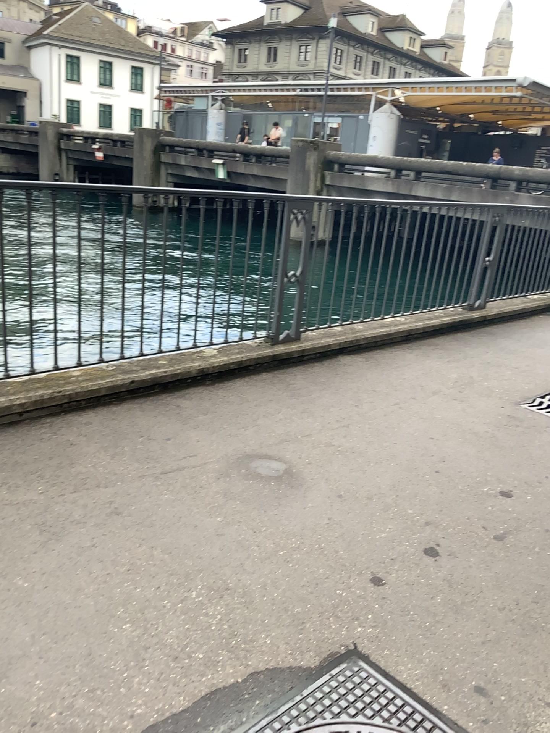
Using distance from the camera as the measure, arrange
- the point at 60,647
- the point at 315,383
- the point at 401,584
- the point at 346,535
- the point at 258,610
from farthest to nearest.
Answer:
the point at 315,383 > the point at 346,535 > the point at 401,584 > the point at 258,610 > the point at 60,647

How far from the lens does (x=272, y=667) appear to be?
1708 millimetres

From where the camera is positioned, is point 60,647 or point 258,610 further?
point 258,610

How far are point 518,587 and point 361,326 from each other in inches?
114

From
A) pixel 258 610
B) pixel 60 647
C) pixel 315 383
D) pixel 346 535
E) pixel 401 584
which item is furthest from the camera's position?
pixel 315 383

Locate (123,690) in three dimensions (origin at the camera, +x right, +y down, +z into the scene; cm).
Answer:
(-39, 86, 159)

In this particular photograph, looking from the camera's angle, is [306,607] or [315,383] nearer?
[306,607]

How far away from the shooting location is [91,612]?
184 centimetres

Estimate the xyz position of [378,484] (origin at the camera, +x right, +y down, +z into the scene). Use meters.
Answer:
(0.47, 0.57, 2.78)

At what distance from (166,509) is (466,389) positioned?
246 cm

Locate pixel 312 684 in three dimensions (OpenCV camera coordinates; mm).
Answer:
(104, 889, 1666)

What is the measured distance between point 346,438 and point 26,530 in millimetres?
1645

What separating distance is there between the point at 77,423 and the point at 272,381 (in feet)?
4.28

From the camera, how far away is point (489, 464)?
3.08 m

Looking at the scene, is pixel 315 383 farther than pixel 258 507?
Yes

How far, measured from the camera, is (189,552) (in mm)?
2156

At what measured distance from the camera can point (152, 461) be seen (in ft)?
9.08

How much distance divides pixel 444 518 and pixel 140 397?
176cm

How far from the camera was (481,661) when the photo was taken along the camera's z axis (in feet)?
5.88

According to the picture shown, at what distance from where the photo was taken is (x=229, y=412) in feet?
11.0

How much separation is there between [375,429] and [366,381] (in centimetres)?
74

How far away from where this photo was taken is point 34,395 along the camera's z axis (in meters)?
3.09

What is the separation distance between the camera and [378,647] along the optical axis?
1.82 meters
